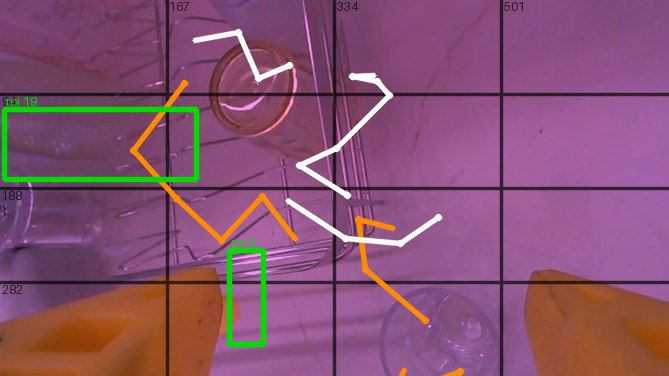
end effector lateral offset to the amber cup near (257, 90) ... 6.5 centimeters left
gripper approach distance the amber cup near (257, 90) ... 16.6 centimeters
